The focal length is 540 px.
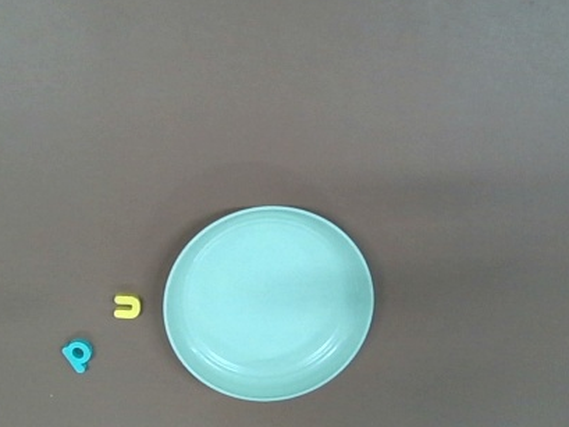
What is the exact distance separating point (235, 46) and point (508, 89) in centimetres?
25.0

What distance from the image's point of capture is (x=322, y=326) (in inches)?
21.03

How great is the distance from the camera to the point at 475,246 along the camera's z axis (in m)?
0.539

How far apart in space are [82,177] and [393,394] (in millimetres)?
381

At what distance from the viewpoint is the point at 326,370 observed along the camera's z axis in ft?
1.740

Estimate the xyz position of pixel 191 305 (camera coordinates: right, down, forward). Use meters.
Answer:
(-0.090, 0.088, 0.509)

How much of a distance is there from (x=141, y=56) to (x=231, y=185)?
0.444 ft

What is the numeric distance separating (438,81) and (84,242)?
0.355 metres

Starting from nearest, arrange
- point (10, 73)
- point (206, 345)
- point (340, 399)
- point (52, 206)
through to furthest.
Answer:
point (10, 73), point (52, 206), point (206, 345), point (340, 399)

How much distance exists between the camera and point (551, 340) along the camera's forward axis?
22.51 inches

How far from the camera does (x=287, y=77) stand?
0.481m

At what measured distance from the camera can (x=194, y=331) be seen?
1.681ft

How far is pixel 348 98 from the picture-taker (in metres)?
0.492

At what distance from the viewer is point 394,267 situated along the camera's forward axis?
533 mm

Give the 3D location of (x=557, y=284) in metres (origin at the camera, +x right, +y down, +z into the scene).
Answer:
(0.277, 0.073, 0.558)

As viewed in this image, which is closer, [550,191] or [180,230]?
[180,230]

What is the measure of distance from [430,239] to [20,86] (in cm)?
39.8

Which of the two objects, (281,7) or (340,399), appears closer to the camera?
(281,7)

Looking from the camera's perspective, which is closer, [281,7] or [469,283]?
[281,7]

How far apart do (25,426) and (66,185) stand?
0.257 m

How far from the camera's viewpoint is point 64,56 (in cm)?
45.2

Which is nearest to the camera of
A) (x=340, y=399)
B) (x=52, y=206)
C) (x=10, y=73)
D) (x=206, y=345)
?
(x=10, y=73)

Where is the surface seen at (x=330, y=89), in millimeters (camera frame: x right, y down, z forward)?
(40, -109, 488)
